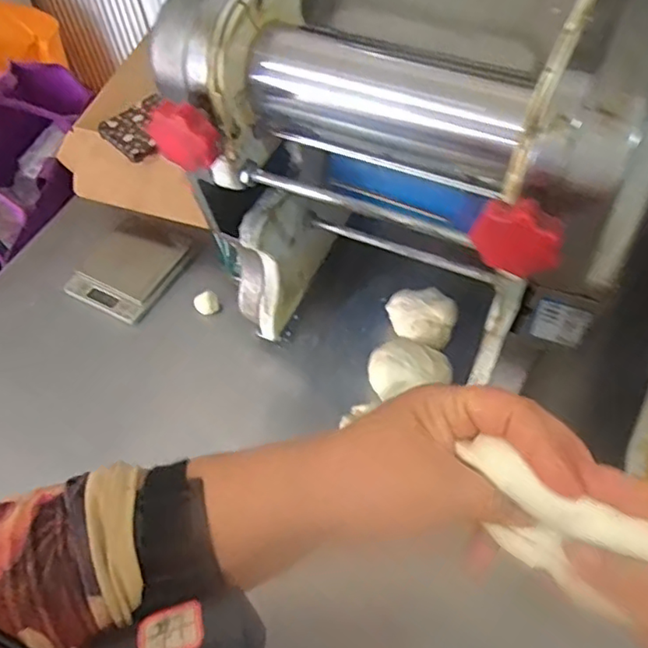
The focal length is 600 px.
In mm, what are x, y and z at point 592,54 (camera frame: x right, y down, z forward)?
(136, -137, 306)

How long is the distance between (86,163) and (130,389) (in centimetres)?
28.0

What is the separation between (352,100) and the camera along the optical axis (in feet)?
1.335

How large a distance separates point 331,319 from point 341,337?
2.6 centimetres

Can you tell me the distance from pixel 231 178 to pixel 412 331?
0.257m

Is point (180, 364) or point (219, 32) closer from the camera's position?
point (219, 32)

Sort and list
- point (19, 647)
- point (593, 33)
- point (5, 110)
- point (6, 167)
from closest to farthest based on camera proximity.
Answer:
point (19, 647) → point (593, 33) → point (5, 110) → point (6, 167)

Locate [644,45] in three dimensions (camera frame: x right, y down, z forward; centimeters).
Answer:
(16.4, -14.2, 30.7)

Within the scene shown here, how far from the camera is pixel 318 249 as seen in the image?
63.9 cm

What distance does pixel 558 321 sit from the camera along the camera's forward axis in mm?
390

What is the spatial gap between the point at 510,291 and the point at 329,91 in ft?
0.620

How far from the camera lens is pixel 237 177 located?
1.435 ft

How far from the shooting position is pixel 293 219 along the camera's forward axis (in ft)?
1.828

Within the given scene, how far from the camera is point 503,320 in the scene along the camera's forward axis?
1.441 feet

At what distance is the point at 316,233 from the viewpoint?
0.609 metres

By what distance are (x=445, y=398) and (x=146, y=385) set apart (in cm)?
48.6

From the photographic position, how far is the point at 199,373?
2.216 feet

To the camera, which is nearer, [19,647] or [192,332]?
[19,647]

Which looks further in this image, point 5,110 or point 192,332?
point 5,110

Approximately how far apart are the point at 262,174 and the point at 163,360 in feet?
1.072

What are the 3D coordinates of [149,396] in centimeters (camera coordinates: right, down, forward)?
(-19.8, 8.3, 68.2)

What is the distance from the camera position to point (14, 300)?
2.370ft

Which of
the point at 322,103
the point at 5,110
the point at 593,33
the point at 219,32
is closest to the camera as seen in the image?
the point at 593,33
